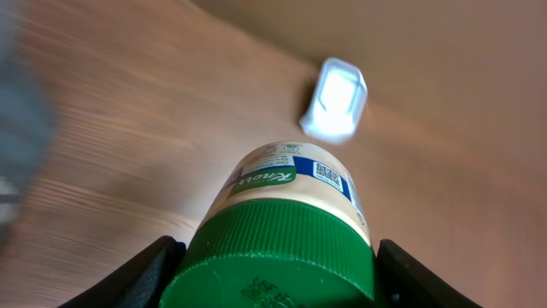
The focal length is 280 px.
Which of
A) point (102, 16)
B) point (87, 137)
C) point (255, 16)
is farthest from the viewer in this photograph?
point (255, 16)

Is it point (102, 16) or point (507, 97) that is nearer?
point (102, 16)

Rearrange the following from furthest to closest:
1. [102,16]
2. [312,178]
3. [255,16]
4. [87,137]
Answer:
[255,16] > [102,16] > [87,137] > [312,178]

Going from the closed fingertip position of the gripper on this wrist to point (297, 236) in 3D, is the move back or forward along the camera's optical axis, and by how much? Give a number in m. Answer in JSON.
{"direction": "back", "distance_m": 0.025}

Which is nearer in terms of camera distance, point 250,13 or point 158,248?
point 158,248

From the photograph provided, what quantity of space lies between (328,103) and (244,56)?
0.626ft

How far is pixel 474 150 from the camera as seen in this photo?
75.4 centimetres

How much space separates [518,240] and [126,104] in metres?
1.01

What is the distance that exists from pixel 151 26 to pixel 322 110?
34.4cm

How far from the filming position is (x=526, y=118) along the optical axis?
1.897 feet

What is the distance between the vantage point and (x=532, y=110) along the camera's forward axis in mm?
554

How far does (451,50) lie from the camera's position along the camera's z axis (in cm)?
47.5

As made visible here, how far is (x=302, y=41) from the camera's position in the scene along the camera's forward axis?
0.56 metres

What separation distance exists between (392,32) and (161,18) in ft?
1.35

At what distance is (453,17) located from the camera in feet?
1.36

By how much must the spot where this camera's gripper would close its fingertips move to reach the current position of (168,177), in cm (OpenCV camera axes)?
(-17.4, 0.4, 36.4)

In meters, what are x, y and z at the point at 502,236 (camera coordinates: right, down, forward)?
(0.612, 0.219, 0.735)

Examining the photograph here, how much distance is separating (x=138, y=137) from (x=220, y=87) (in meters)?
0.17

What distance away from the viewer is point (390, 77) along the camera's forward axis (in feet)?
1.91

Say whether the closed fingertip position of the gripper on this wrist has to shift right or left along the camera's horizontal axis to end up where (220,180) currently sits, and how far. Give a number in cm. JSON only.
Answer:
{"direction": "left", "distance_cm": 9.3}

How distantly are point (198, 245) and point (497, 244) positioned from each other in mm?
913

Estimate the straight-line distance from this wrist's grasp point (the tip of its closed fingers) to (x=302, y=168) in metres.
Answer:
0.03

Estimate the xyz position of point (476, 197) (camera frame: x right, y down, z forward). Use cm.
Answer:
(53.2, 11.2, 72.4)

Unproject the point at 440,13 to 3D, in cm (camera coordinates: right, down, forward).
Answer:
(25.1, -21.4, 41.5)

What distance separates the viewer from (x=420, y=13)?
425 mm

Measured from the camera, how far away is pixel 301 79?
588 mm

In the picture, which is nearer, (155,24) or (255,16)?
(155,24)
